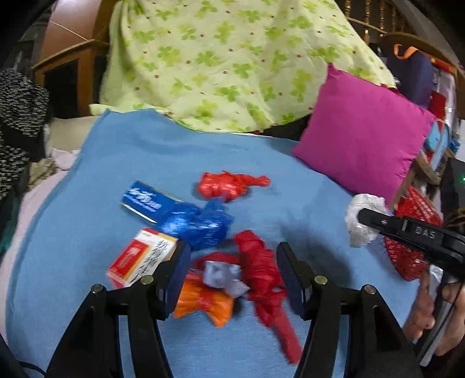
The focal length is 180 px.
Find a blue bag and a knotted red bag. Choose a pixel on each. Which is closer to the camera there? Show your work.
Blue bag: at (197, 224), depth ≈ 20.5 cm
Knotted red bag: at (229, 185), depth ≈ 30.5 cm
Comparison: 20.5 < 30.5
Closer to the camera: blue bag
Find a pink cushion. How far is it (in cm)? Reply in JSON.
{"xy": [363, 137], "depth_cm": 36.7}
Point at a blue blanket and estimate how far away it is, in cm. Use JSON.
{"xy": [290, 209], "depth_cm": 33.6}
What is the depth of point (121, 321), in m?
0.138
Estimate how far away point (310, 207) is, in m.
0.352
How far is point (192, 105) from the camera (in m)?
0.698
